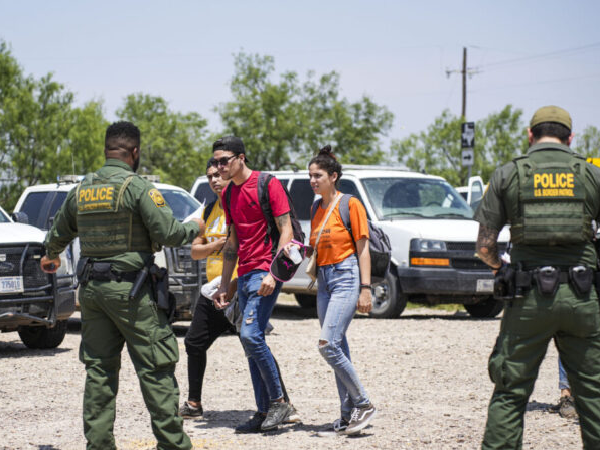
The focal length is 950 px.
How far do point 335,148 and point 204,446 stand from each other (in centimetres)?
4749

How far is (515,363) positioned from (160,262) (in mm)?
7722

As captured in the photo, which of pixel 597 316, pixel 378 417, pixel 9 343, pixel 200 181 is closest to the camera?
pixel 597 316

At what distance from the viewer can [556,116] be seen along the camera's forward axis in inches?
187

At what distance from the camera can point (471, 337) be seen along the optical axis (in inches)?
470

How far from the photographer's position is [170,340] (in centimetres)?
524

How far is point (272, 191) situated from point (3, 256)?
4.75 m

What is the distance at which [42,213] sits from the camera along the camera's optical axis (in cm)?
1332

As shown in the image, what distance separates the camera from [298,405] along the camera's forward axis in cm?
750

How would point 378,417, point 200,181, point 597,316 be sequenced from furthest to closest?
point 200,181, point 378,417, point 597,316

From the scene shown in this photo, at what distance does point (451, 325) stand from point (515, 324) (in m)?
9.02

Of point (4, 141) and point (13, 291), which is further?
point (4, 141)

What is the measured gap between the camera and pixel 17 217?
11.0 m

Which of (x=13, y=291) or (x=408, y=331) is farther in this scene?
(x=408, y=331)

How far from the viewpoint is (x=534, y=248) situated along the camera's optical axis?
4703mm

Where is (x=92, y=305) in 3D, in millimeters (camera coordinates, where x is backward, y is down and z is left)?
(-5271, 447, 1155)

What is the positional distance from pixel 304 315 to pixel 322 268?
9.49 m

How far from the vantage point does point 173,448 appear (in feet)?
16.9

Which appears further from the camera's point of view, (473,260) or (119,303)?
(473,260)

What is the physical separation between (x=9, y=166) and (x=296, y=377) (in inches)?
1107

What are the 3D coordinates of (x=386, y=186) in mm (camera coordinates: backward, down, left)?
(-14797, -594, -1335)

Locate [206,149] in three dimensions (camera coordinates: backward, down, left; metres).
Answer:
(-60.32, -4.79, 5.91)

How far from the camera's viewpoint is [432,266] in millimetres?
13736
